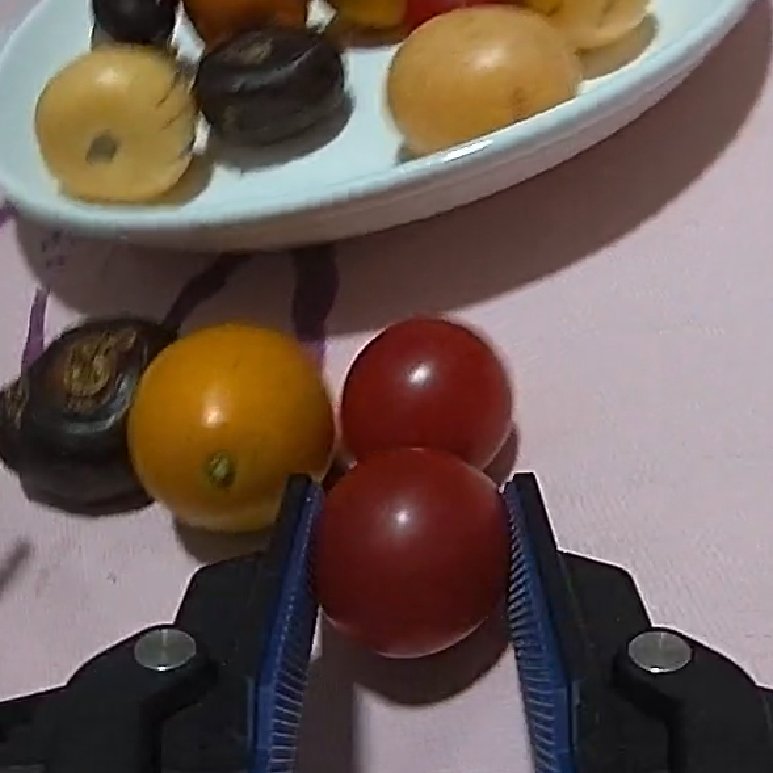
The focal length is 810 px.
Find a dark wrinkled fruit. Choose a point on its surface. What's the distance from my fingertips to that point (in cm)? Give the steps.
Where the fingertips would meet: pixel (422, 518), depth ~ 12.9 cm
Dark wrinkled fruit: pixel (267, 84), depth ~ 19.4 cm
Ahead = object depth - fingertip depth = 19.4 - 12.9 = 6.5 cm
Right of the fingertips ~ -3.8 cm
Down from the fingertips ~ -8.9 cm
Total distance = sqrt(ahead**2 + right**2 + down**2) = sqrt(6.5**2 + (-3.8)**2 + (-8.9)**2) = 11.7 cm
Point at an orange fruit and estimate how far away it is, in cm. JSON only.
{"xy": [230, 410], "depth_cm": 12.6}
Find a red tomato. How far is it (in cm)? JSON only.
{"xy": [412, 540], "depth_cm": 10.3}
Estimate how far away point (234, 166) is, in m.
0.21
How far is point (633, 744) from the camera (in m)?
0.07
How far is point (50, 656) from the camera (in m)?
0.14
